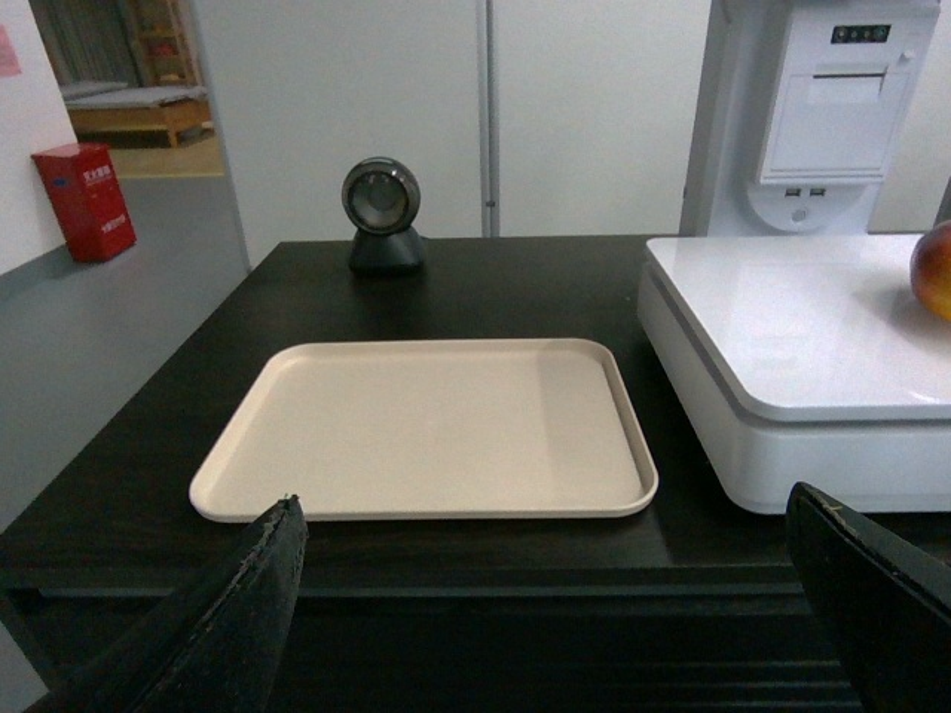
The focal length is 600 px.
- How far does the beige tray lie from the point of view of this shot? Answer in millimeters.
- ~456 mm.
